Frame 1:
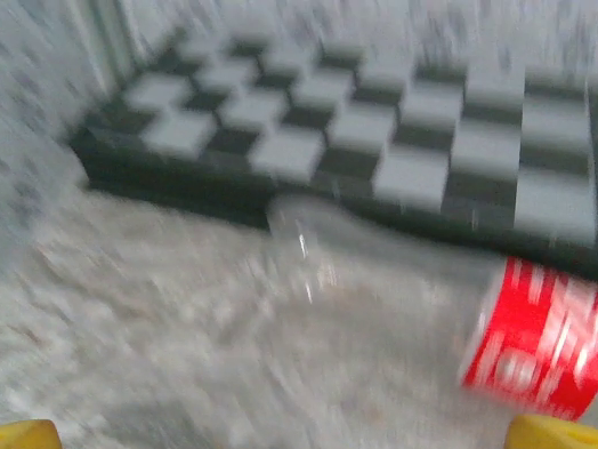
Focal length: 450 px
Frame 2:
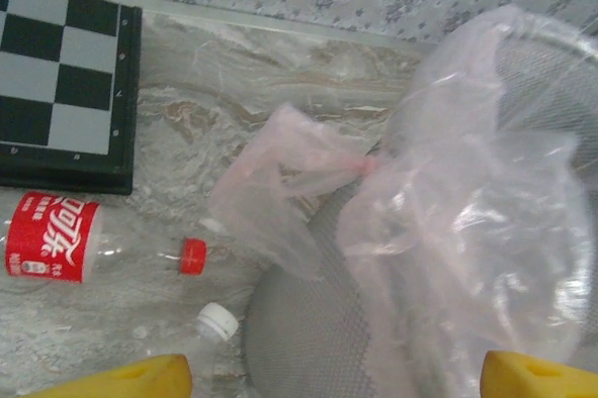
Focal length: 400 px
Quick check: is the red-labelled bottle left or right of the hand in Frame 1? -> Right
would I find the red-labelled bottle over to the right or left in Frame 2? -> Left
